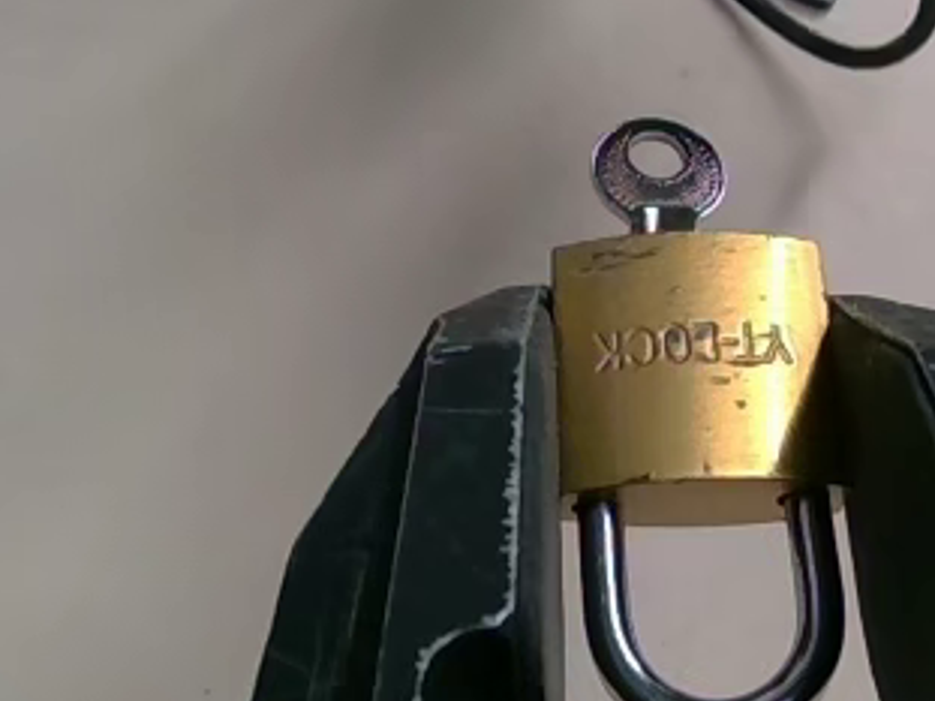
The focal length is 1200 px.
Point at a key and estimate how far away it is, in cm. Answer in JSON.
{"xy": [659, 182], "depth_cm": 11.5}
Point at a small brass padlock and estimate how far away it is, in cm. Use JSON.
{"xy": [686, 377], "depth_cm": 9.4}
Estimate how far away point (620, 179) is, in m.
0.12
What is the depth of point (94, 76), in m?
0.21
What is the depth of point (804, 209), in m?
0.28
